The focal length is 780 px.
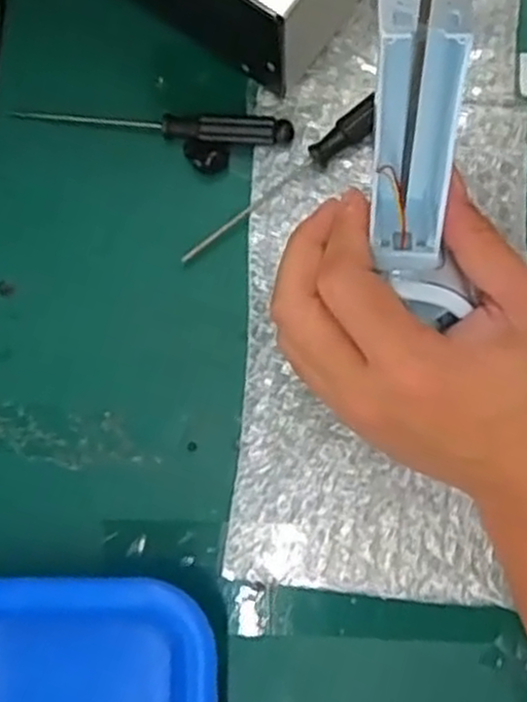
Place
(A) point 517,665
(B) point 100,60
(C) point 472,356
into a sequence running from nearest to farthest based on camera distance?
(C) point 472,356 < (A) point 517,665 < (B) point 100,60

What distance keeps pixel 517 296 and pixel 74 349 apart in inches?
7.53

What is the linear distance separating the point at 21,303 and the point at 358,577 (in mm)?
189

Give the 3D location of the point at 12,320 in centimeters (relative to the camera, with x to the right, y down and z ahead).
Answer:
(-11.2, -1.5, 35.4)

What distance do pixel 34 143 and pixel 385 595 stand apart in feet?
0.826

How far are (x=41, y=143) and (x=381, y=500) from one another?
0.723ft

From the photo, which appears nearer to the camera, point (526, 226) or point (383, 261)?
point (383, 261)

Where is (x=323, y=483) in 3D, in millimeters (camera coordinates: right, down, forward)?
(26, 55, 338)

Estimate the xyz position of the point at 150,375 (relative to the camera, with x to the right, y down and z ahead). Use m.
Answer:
(-0.049, 0.009, 0.349)

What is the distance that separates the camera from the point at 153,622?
1.061 feet

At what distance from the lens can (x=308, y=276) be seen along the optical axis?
28.4 centimetres

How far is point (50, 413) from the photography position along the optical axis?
0.351 meters

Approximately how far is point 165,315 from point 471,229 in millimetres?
142

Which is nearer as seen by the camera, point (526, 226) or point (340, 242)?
point (340, 242)

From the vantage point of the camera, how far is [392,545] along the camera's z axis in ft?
1.108

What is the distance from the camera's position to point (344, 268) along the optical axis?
0.264 meters

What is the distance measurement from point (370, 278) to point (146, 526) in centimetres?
15.4

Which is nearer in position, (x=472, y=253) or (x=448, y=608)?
(x=472, y=253)

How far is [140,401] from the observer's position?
349 mm

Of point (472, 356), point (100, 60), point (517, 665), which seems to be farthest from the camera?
point (100, 60)

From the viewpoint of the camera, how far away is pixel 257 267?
1.126 ft

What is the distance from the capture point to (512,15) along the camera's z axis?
35.0 cm

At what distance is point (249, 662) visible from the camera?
33.4 centimetres
